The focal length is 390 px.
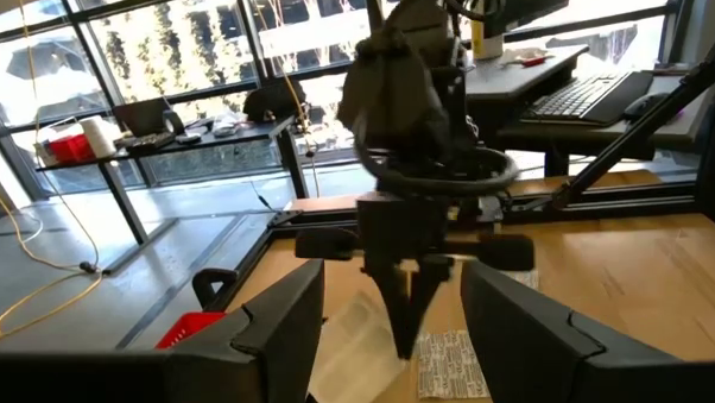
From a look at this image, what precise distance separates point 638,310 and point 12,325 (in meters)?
2.931

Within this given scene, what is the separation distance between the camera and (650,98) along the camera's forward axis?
84.2cm

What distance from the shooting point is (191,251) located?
255.1 cm

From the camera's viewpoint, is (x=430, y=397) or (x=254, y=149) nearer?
(x=430, y=397)

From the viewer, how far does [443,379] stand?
0.401 metres

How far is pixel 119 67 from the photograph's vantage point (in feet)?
11.135

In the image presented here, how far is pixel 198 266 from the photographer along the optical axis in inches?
92.86

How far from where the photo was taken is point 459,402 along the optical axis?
0.374 m

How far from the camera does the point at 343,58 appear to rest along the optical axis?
3078 millimetres

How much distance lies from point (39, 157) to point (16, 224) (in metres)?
2.118

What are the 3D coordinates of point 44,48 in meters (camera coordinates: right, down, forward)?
(-2.761, -1.352, 3.375)

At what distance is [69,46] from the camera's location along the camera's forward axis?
334.2cm

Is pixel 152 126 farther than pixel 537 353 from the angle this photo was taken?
Yes

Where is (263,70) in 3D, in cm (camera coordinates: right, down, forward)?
(-78.4, -108.3, 320.1)

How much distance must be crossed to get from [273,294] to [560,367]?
0.054 m

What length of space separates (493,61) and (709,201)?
32.26 inches

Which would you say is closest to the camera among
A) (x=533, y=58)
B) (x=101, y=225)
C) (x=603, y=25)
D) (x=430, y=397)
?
(x=430, y=397)

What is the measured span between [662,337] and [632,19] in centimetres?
325.1

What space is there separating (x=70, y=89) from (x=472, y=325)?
4453mm

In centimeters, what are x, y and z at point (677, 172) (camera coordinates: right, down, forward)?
(57.2, -5.1, 68.2)

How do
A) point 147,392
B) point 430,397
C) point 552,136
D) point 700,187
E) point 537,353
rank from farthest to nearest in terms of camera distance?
point 552,136, point 700,187, point 430,397, point 537,353, point 147,392

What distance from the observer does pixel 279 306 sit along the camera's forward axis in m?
0.075

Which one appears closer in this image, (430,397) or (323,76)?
(430,397)
